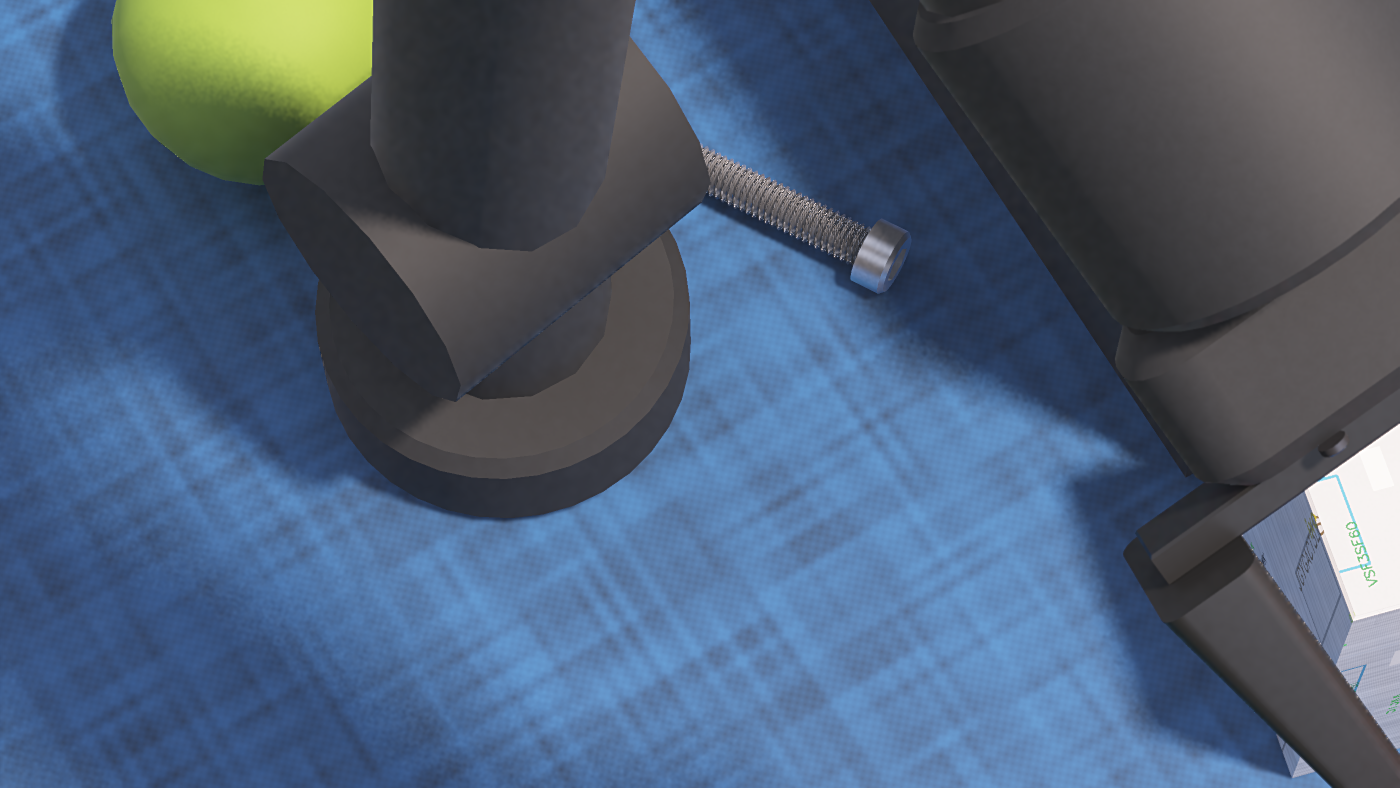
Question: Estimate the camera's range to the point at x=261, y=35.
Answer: About 106.0 centimetres

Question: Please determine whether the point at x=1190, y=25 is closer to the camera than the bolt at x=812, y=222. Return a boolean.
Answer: True

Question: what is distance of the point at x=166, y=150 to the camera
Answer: About 112.7 centimetres

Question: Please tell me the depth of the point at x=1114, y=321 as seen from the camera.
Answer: About 107.7 centimetres

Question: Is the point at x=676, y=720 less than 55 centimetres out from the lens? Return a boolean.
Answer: False

